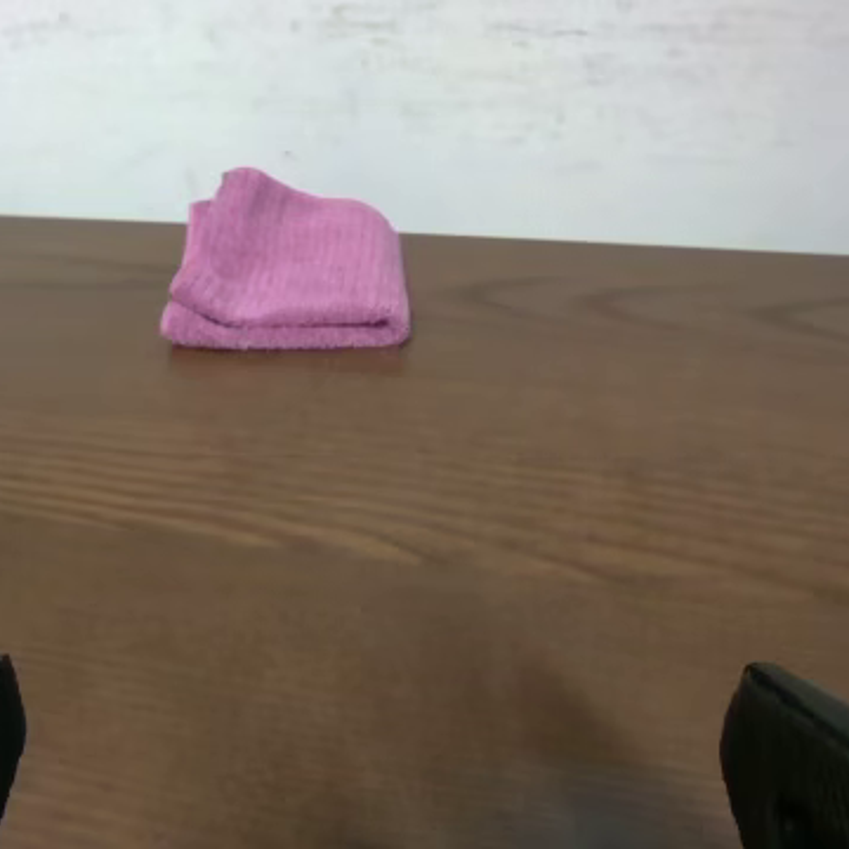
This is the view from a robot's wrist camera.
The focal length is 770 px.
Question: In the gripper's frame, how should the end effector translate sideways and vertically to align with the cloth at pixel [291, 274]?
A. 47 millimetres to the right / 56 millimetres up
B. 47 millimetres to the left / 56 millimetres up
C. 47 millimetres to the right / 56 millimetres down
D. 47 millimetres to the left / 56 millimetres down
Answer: D

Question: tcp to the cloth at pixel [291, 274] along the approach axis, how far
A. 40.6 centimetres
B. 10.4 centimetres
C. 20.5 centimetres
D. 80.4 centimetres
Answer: A

